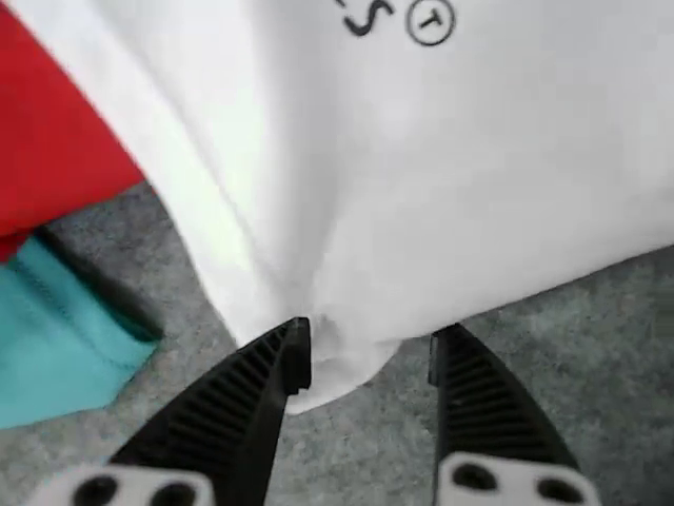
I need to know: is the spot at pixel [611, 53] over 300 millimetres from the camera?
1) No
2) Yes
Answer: 1
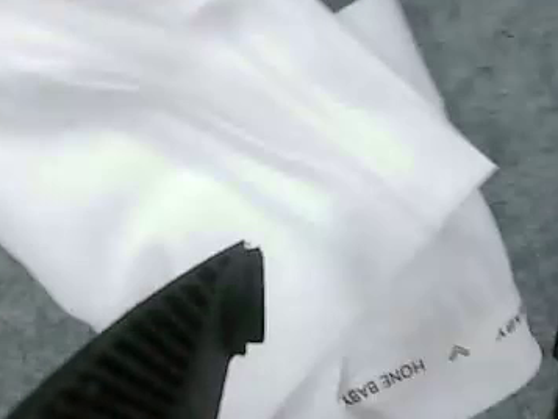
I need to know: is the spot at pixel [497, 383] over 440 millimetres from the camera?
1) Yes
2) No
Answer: 2
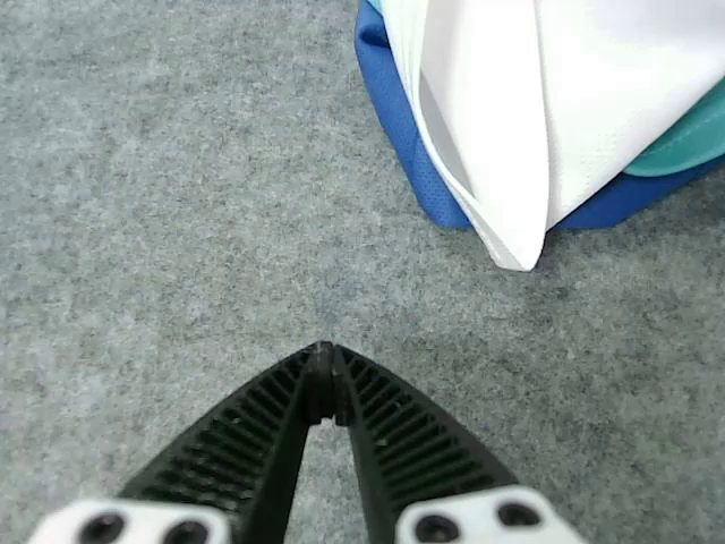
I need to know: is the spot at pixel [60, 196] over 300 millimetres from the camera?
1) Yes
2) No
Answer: 2
